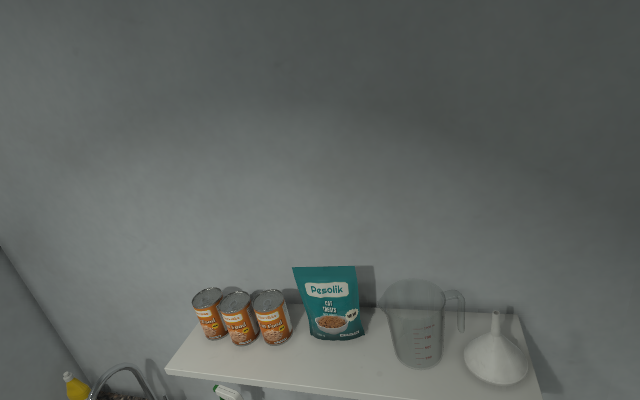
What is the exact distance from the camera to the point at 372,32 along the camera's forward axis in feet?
2.033

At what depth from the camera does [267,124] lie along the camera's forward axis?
751 millimetres

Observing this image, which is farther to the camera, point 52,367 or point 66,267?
point 52,367

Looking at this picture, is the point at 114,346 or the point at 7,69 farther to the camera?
the point at 114,346

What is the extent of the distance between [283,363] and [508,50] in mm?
758

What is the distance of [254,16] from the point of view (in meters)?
0.660

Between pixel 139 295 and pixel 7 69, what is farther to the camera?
pixel 139 295

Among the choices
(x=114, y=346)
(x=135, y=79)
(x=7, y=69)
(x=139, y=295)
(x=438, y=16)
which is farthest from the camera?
(x=114, y=346)

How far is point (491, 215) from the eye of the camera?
0.711m

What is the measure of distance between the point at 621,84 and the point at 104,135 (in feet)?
3.499

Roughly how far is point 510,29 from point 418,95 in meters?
0.170

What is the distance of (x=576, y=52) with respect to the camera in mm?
556

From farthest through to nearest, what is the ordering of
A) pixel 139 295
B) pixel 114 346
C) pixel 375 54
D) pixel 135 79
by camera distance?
pixel 114 346, pixel 139 295, pixel 135 79, pixel 375 54

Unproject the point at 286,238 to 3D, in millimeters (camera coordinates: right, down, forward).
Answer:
(-83, 96, 875)

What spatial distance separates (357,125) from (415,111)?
0.113 m

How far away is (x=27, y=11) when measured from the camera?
78.1 centimetres

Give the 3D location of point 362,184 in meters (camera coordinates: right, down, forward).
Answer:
(0.091, -0.033, 0.755)

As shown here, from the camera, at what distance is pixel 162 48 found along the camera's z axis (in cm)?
73.7

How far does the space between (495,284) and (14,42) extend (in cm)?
123.8

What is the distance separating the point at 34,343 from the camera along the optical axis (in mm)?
1306

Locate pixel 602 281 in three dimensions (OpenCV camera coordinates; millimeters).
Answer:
(570, 165, 712)

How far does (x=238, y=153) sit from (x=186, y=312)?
1.982 ft

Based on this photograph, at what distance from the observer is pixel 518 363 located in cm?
66.1
